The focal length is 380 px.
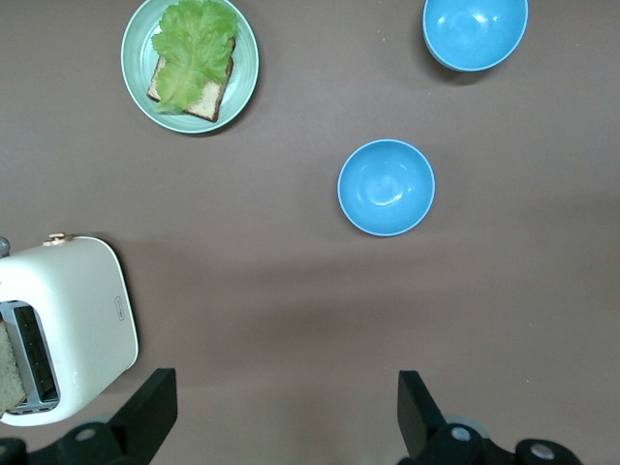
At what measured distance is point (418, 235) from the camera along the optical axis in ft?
1.908

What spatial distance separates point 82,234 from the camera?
1.971ft

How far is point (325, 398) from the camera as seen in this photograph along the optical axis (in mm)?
630

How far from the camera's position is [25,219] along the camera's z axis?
60.0cm

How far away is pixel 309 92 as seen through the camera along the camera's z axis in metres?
0.554

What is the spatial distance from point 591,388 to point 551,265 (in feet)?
0.731

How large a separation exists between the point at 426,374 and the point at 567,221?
0.325 meters

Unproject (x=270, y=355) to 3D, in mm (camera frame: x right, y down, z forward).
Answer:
(-70, 196, 621)

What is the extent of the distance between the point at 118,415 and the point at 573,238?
2.136ft

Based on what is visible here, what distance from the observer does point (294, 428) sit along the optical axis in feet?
2.104

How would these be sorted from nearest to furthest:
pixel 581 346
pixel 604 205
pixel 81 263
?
pixel 81 263 → pixel 604 205 → pixel 581 346

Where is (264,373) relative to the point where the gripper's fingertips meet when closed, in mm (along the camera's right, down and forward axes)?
(-70, 167, 463)

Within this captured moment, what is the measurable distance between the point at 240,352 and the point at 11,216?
430 mm

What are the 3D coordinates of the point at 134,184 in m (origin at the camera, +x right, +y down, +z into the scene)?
(-0.280, -0.082, 0.584)

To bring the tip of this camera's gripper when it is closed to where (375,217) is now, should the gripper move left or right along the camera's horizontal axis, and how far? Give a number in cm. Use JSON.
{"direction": "right", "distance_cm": 10.4}

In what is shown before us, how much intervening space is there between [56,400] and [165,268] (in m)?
0.222

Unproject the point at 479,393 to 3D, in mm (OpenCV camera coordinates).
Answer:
(276, 261, 619)

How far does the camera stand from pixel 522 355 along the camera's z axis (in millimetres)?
605

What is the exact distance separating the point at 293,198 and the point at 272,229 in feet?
0.190

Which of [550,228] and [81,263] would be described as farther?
[550,228]

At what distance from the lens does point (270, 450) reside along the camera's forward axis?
65.0 cm

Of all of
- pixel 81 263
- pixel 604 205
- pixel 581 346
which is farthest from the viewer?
pixel 581 346

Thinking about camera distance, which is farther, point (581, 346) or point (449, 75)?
point (581, 346)

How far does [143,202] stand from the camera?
1.930ft

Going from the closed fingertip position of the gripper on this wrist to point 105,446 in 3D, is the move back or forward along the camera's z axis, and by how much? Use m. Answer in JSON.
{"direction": "back", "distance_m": 0.066}

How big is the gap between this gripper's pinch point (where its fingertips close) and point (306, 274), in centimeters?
43.3

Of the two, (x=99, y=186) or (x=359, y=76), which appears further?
(x=99, y=186)
